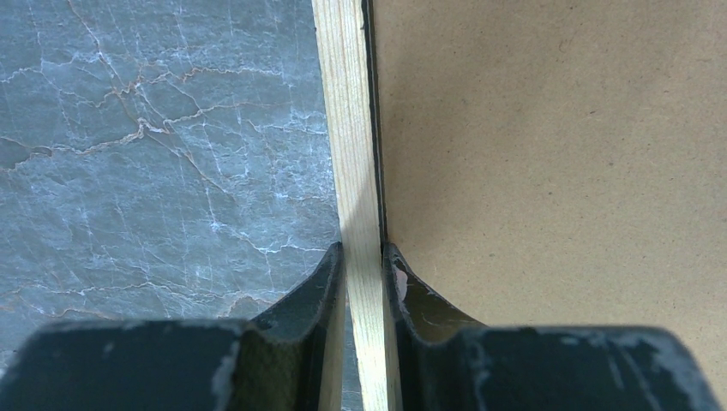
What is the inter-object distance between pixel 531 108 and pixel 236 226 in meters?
0.135

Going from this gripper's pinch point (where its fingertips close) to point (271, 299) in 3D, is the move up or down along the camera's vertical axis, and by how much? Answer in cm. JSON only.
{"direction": "down", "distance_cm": 2.9}

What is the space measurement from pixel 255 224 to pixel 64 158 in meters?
0.096

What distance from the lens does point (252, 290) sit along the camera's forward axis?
190 mm

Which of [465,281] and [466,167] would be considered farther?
[465,281]

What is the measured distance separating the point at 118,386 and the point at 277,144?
0.130 meters

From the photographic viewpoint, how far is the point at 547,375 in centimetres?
3.1

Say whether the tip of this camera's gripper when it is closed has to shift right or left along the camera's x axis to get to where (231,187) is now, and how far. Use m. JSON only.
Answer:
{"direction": "left", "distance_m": 0.060}

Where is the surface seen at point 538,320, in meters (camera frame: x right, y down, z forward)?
(0.077, 0.052, 0.168)

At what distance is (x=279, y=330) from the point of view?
6.9 centimetres

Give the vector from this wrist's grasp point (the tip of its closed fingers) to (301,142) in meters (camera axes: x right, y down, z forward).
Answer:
(-0.026, -0.045, 0.002)

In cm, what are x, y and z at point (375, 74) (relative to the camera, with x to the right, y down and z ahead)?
(0.2, -4.7, 13.1)

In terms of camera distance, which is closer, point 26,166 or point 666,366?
point 666,366

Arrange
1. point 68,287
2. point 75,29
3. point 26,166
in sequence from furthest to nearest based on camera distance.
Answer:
1. point 68,287
2. point 26,166
3. point 75,29

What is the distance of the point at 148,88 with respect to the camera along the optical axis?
0.151m

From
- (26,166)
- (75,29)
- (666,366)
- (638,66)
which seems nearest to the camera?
(666,366)

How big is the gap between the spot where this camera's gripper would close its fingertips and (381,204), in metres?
0.021

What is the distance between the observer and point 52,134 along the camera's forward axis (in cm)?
16.9

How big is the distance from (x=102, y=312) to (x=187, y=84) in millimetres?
157

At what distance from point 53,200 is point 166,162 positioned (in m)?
0.074

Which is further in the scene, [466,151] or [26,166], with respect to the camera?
[26,166]

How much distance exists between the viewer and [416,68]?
0.129m

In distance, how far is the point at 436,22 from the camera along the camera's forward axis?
0.122 metres

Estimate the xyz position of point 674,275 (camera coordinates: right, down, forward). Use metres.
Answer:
(0.123, 0.028, 0.148)

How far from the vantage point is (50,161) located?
0.176 metres

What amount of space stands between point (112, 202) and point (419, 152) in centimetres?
15.1

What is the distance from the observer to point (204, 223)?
6.95 inches
